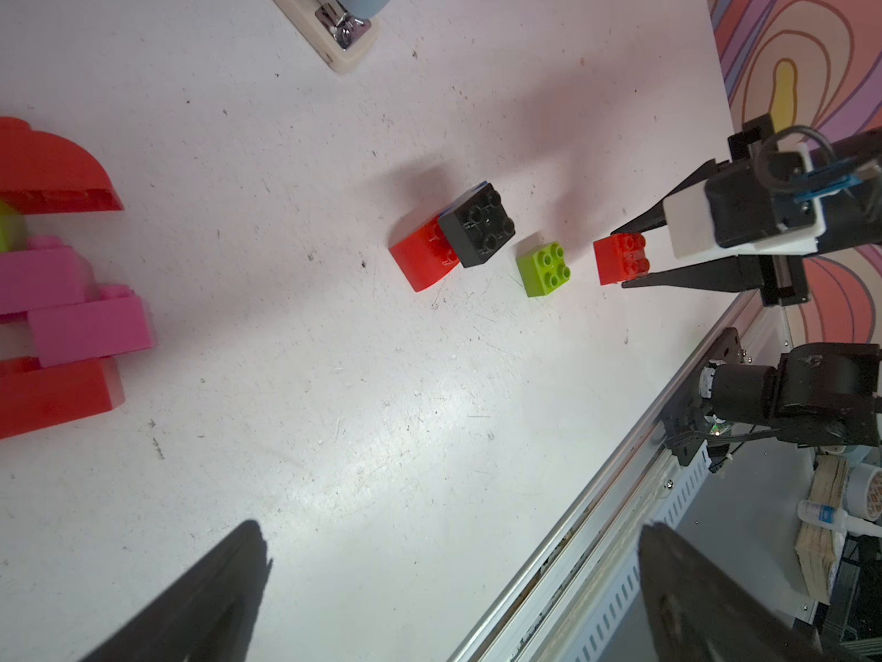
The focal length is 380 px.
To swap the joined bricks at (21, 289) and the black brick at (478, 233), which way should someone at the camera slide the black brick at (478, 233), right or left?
Left
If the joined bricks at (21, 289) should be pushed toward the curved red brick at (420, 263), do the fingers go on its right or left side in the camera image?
Left
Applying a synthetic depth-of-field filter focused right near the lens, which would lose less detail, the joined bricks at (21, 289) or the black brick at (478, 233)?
The joined bricks
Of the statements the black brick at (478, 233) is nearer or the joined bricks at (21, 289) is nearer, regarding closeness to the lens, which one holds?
The joined bricks is nearer
